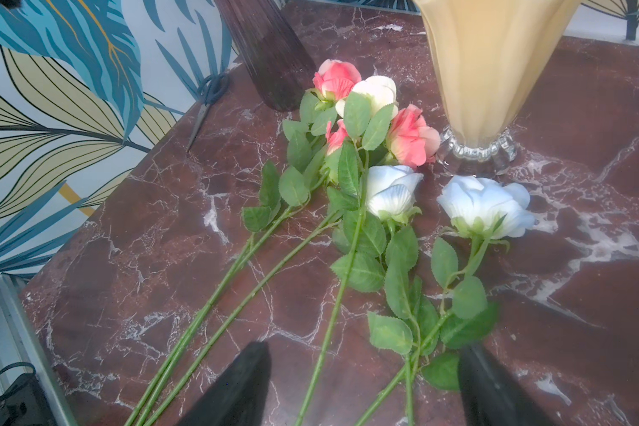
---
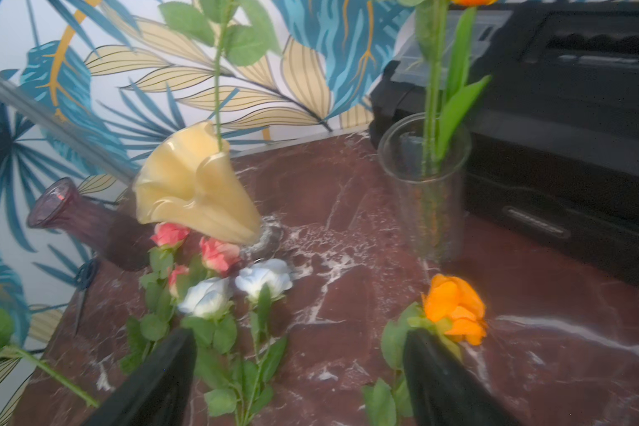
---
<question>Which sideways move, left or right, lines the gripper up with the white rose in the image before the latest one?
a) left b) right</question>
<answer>b</answer>
